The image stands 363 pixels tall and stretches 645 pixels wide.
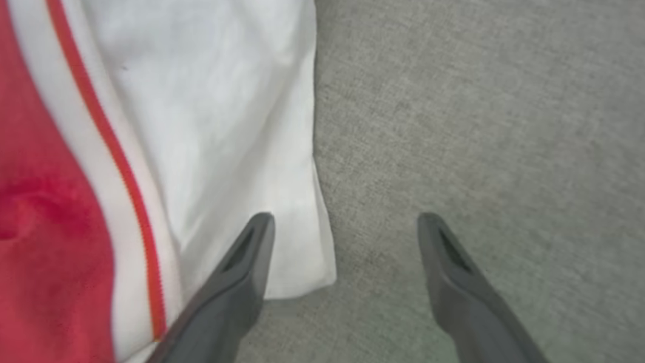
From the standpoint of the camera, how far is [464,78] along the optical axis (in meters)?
0.128

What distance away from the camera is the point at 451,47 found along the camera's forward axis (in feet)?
0.432

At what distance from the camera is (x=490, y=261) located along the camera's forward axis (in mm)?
115

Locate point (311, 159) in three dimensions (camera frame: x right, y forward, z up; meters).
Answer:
(-0.004, 0.127, 0.008)

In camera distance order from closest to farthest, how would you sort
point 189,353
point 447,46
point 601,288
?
point 189,353 < point 601,288 < point 447,46

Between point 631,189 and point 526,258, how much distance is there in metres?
0.043

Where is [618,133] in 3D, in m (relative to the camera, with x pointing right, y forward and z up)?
(0.102, 0.117, 0.017)

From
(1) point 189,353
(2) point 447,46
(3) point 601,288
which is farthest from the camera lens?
(2) point 447,46

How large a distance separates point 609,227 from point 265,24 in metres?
0.131

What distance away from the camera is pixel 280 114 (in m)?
0.127

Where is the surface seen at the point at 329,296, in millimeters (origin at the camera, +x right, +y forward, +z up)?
(2, 121, -39)

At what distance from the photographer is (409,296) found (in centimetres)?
11.6

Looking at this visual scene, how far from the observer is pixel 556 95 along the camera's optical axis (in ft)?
0.403

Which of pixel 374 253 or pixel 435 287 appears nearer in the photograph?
pixel 435 287

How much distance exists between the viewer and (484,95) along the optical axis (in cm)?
12.6

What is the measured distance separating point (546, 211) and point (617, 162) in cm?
3.0

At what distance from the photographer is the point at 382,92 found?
5.18 inches

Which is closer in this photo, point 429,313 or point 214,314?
point 214,314

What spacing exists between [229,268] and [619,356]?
0.123 m

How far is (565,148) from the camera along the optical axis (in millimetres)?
119

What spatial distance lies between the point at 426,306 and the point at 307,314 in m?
0.040

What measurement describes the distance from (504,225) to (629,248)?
0.041 metres
